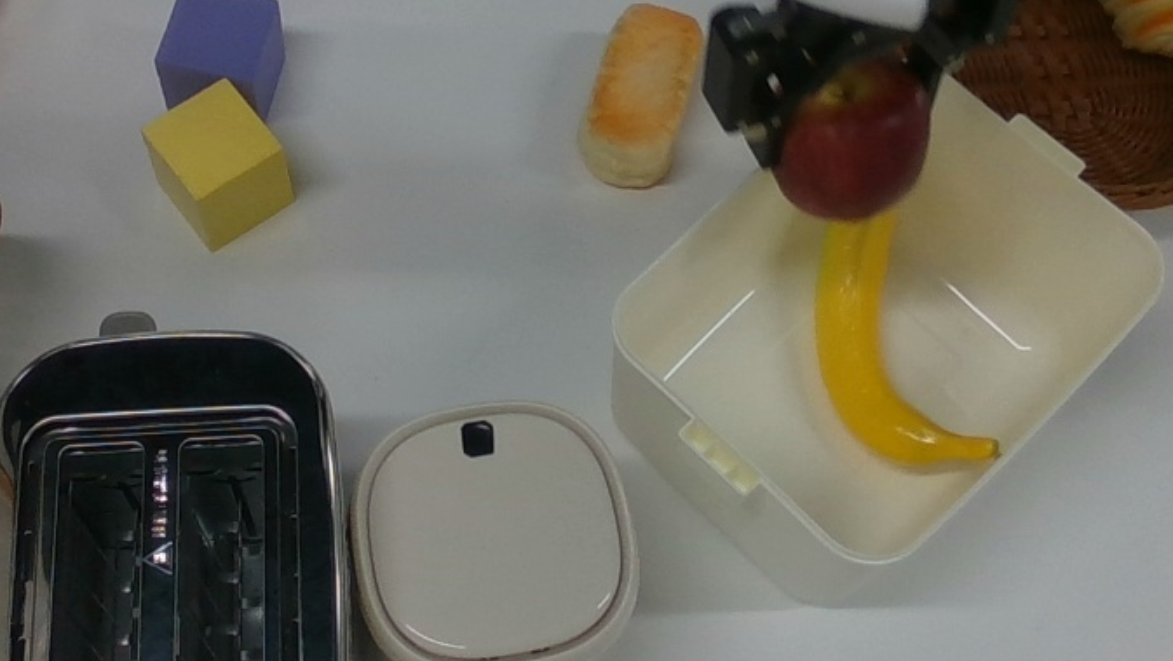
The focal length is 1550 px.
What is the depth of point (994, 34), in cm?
71.9
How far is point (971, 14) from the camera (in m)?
0.723
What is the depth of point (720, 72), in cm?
69.4
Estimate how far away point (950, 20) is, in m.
0.726
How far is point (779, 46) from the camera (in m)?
0.703
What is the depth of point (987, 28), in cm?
71.4
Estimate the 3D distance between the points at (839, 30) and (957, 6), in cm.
8.8
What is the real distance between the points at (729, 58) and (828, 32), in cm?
4.4
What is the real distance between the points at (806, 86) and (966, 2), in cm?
9.9
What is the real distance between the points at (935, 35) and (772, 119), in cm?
8.0
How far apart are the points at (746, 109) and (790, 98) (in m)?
0.022
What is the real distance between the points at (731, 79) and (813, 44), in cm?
3.8
